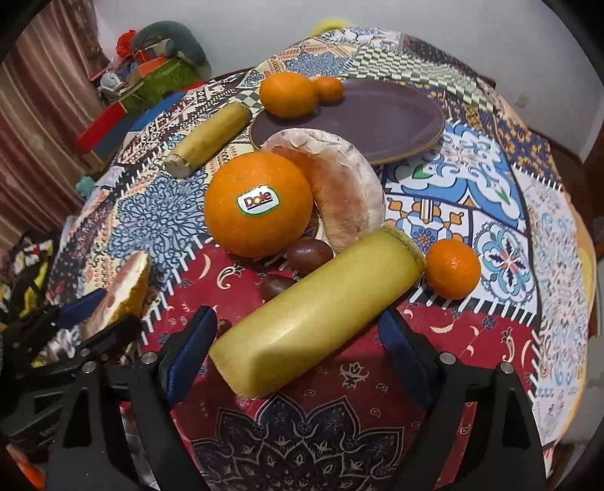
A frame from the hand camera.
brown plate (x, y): 377,117
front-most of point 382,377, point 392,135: point 382,377
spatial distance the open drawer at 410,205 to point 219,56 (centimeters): Not found.
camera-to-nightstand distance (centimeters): No nightstand in view.
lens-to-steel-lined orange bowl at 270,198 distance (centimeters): No steel-lined orange bowl visible.
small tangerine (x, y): 453,268
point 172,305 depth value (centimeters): 14
